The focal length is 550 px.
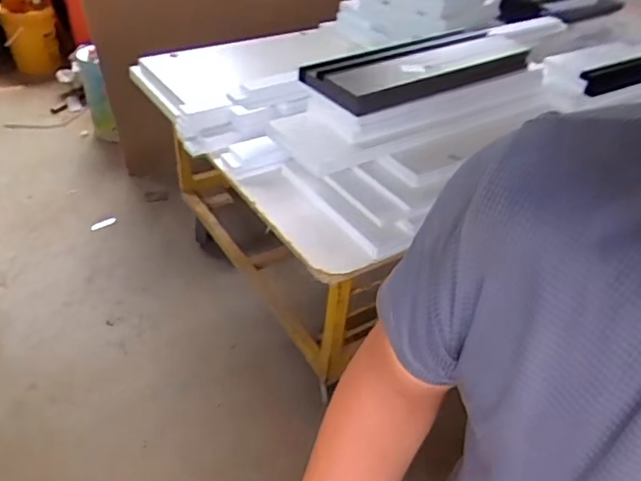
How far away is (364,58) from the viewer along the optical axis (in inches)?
51.51

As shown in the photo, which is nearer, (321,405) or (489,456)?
(489,456)

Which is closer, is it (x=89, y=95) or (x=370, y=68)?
(x=370, y=68)

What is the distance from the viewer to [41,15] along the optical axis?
2.306 m

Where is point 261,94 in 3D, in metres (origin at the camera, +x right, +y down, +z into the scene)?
(-0.145, -0.360, 1.355)

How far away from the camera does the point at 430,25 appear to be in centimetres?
181.0

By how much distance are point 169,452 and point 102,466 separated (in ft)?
0.575

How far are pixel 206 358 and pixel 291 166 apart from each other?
737mm

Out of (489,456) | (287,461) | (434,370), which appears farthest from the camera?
(287,461)

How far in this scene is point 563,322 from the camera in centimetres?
24.3

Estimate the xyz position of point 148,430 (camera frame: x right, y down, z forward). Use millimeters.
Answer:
(-498, 549, 1591)

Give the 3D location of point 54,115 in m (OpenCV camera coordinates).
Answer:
(-1.147, -0.540, 2.371)

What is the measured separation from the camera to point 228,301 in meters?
1.858

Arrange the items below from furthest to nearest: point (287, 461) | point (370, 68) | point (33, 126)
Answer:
point (33, 126)
point (287, 461)
point (370, 68)

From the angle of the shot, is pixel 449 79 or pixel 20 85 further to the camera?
pixel 20 85

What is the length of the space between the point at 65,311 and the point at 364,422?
63.49 inches

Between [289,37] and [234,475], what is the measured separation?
1362mm

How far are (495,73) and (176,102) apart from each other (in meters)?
0.832

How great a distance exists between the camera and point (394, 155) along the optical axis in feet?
4.205

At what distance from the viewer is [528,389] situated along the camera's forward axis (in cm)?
25.9

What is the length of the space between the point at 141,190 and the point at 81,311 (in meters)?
0.549

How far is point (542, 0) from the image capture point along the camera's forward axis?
7.009 ft

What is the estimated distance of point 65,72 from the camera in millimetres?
2361
